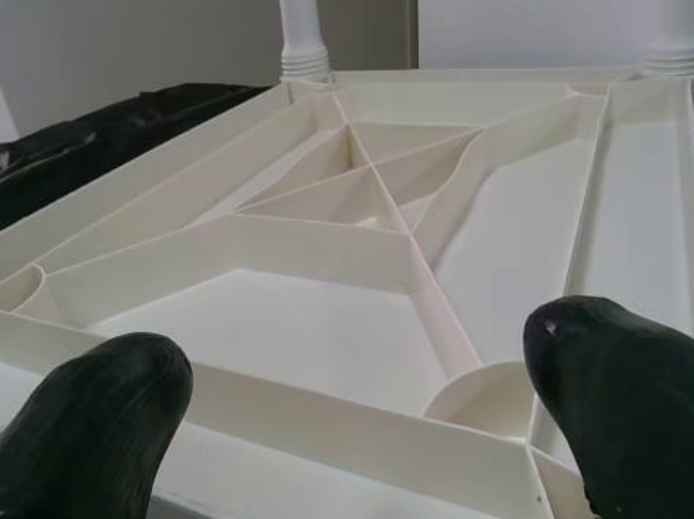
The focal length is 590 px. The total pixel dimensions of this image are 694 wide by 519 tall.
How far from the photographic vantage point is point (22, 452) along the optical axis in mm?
61

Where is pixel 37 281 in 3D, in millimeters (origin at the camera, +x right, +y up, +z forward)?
(-131, -9, 242)

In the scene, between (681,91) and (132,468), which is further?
(681,91)

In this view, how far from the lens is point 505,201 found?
0.992ft

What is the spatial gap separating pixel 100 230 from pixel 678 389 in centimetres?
26.7

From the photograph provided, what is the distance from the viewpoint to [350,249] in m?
0.24

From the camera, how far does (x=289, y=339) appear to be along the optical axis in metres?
0.22

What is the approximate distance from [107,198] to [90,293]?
3.78 inches

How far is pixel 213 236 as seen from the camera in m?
0.26

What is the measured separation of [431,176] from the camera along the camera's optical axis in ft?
1.04

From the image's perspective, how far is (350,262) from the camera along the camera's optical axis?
24.3 centimetres

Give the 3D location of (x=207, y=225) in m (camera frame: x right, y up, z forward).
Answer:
(-0.062, 0.015, 0.261)

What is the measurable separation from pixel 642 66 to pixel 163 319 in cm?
39.0

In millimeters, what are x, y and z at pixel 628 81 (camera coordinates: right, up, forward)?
(189, 120, 418)

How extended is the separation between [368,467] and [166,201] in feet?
0.70

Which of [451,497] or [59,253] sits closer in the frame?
[451,497]

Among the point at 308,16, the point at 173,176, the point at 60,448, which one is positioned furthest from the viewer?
the point at 308,16

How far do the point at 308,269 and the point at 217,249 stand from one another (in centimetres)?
4.2

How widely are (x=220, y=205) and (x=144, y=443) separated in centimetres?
26.7

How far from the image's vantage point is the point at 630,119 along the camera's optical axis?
15.66 inches

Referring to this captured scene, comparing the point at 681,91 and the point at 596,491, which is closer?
the point at 596,491

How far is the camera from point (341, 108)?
1.428ft

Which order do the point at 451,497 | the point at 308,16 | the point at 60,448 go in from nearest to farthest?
1. the point at 60,448
2. the point at 451,497
3. the point at 308,16
